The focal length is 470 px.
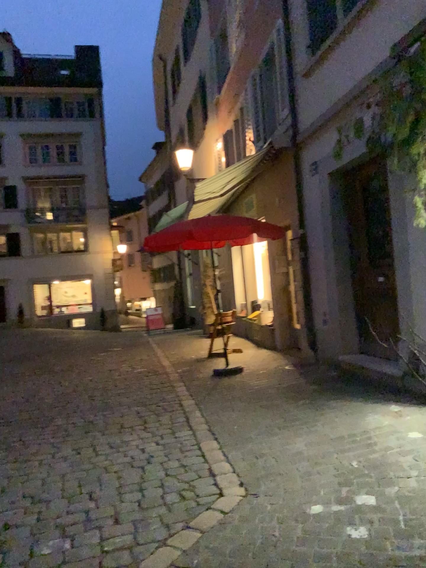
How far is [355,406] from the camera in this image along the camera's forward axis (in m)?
4.11

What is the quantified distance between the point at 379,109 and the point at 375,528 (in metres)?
3.06

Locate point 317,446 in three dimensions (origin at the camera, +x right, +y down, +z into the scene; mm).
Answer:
(754, 1205, 3379)

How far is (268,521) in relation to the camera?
8.14 ft

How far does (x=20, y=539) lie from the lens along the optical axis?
255 cm

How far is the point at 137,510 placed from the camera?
276 centimetres

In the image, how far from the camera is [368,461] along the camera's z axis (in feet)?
9.92

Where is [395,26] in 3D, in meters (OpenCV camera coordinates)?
(1.59, -2.18, 4.10)

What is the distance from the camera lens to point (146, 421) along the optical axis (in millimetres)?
4441

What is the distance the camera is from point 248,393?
500 centimetres

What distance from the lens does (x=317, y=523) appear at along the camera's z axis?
240cm

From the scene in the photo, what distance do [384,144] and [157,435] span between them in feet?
10.0

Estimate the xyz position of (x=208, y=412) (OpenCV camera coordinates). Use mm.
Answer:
(-33, 1283, 4484)

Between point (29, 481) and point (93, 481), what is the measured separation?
0.47 meters

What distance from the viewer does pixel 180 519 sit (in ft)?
8.59
